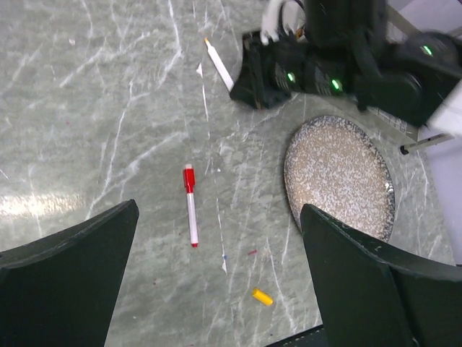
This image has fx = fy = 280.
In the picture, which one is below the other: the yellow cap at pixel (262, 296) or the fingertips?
The yellow cap at pixel (262, 296).
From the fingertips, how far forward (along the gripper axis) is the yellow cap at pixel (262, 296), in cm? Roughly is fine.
4cm.
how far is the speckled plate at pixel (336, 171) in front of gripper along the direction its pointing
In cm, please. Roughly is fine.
26cm.
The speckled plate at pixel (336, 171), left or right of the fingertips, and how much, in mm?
Right 199mm.
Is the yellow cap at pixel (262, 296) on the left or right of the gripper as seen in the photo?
Right.
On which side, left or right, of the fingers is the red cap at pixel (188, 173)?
Left.
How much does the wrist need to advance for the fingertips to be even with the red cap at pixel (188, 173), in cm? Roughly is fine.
16cm.
